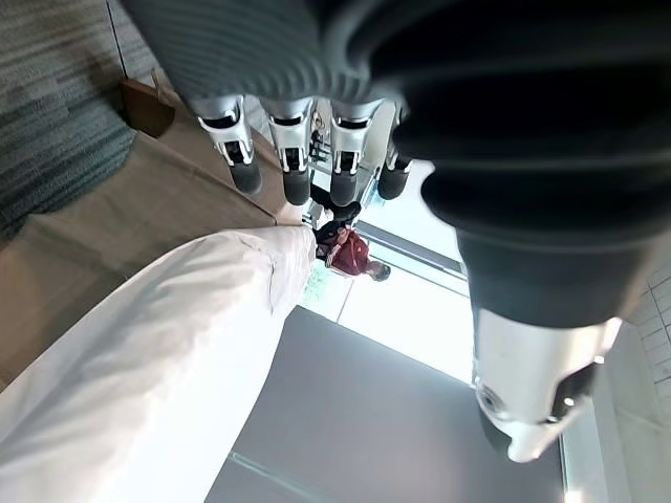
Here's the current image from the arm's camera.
Query: Report the depth value at the surface at (475, 235).
Result: 63 mm, roughly.
Query: In terms of distance to the camera, which is greater: the surface at (9, 443) or the surface at (43, 50)?
Result: Probably the surface at (43, 50).
Query: For this image, determine the depth of the surface at (84, 289).
Result: Its depth is about 440 mm.
